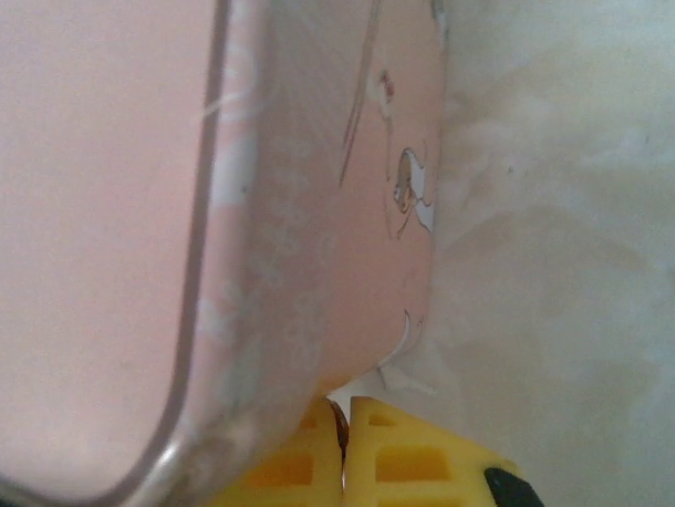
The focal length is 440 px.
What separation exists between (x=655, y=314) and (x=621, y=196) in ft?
0.09

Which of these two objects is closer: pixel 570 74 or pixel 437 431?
pixel 437 431

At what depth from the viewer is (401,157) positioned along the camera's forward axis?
0.274ft

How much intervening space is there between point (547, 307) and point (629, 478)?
1.55 inches

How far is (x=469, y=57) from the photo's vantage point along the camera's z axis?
11.1 centimetres

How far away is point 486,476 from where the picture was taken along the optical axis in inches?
2.41

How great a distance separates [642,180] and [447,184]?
0.139 feet

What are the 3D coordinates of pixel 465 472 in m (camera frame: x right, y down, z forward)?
(0.019, 0.032, 0.062)

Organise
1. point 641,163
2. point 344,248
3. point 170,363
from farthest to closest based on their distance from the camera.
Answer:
1. point 641,163
2. point 344,248
3. point 170,363

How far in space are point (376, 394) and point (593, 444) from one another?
51 mm

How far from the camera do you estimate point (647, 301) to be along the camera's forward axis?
3.67 inches

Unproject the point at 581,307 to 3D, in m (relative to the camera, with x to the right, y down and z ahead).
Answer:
(0.055, 0.012, 0.098)

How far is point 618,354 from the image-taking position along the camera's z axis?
0.310 ft

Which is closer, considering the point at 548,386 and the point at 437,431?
the point at 437,431

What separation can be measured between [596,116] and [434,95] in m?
0.04

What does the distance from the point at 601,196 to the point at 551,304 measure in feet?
0.09

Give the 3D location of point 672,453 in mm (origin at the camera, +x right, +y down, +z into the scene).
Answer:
(70, 42, 90)

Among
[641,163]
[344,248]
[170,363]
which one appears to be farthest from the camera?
[641,163]

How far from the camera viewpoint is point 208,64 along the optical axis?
4.2cm

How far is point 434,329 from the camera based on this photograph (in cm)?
11.0

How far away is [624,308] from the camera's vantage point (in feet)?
0.31

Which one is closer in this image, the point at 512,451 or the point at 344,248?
the point at 344,248

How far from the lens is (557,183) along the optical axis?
10.2 cm
